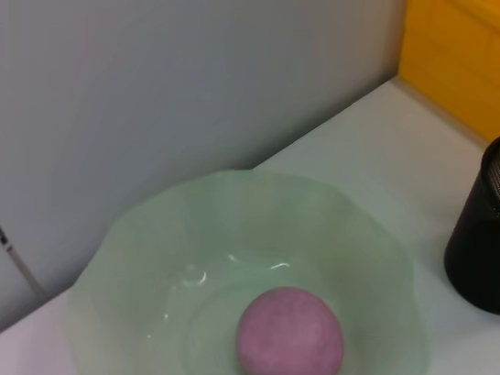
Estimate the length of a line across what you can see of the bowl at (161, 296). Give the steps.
Real size ≈ 20.8 cm
Opposite edges: (69, 304), (416, 304)
Apparent size = 416 − 69 = 347 px
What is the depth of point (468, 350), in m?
0.375
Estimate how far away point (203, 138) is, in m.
0.424
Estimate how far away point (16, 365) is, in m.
0.373
